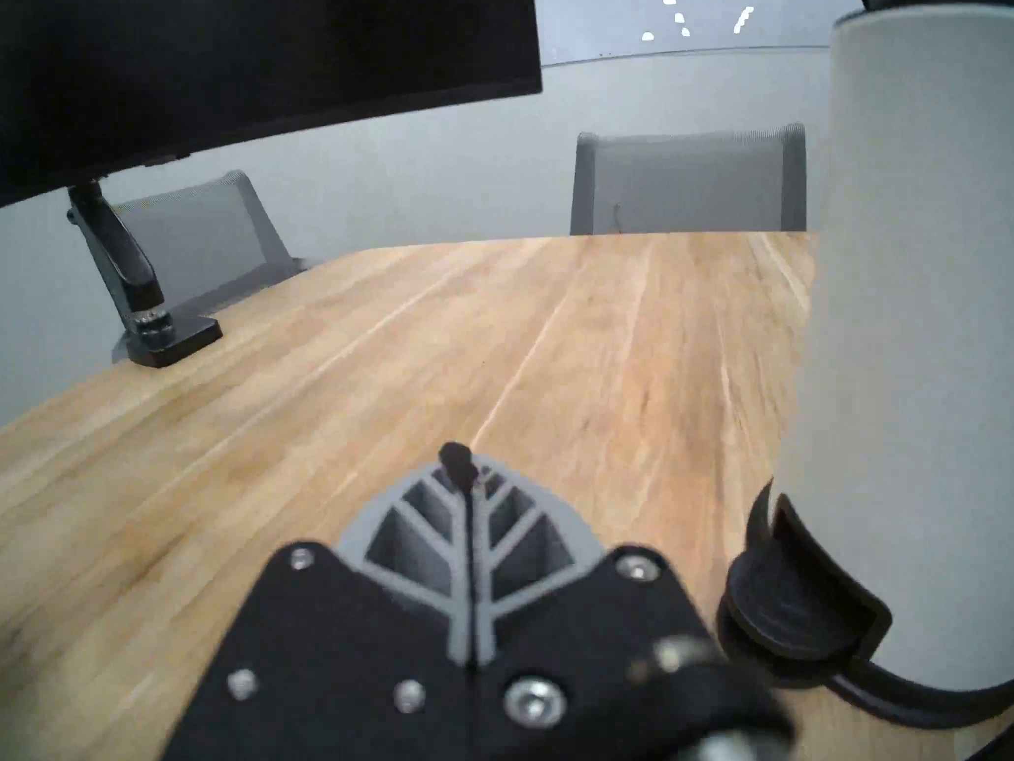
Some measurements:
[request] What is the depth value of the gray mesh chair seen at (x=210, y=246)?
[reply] 1.081 m.
